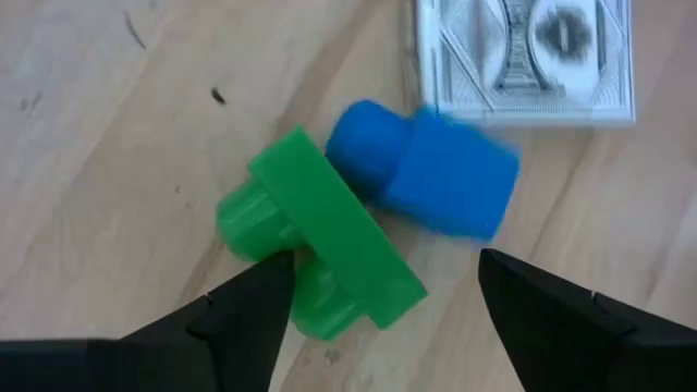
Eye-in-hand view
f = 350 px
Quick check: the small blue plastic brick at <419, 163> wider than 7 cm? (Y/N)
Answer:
N
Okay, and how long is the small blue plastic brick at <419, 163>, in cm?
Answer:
5.8 cm
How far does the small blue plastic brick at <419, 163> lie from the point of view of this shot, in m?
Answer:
0.102 m
